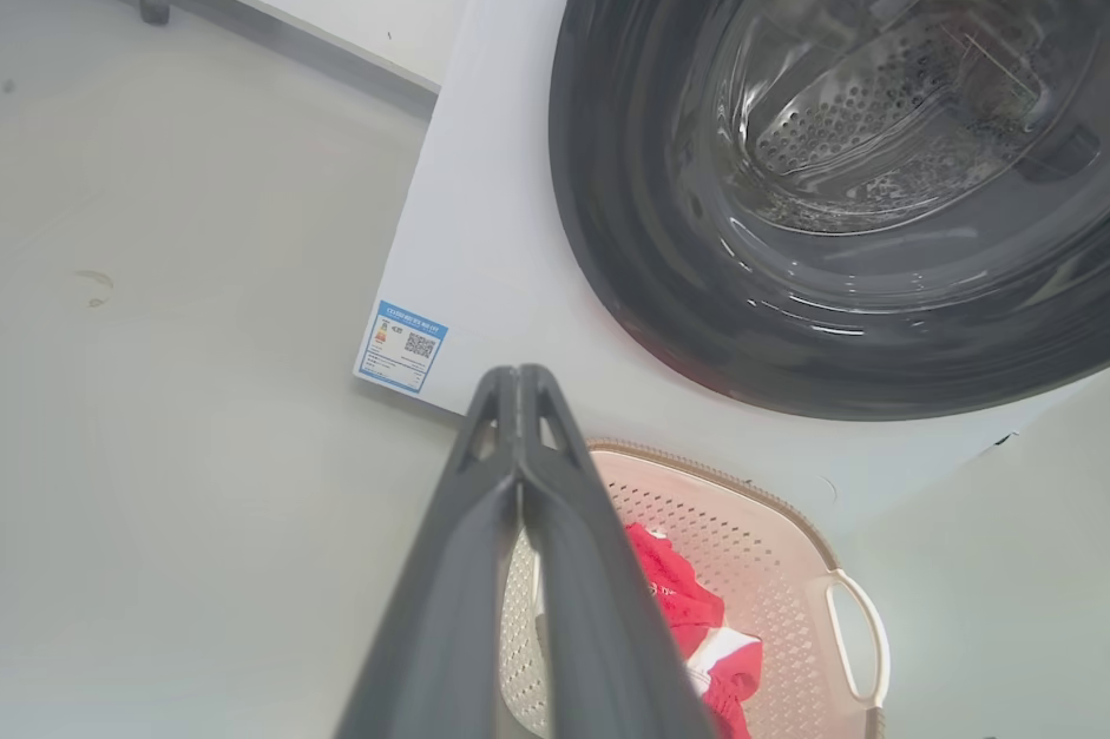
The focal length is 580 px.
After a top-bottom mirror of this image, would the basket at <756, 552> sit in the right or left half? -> Right.
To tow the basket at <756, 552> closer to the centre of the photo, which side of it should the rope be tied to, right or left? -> Left.
